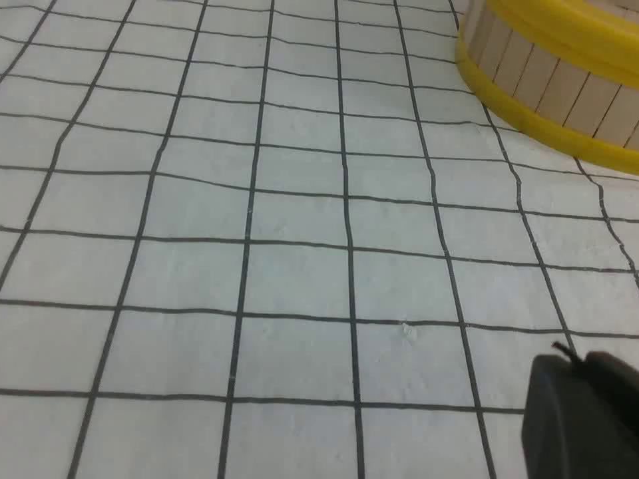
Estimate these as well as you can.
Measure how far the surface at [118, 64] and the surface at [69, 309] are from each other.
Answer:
19.2 cm
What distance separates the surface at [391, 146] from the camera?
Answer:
35.3 cm
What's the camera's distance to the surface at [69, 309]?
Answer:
24.2 cm
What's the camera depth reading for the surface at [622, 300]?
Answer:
28.7 cm
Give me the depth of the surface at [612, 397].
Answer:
9.6 cm
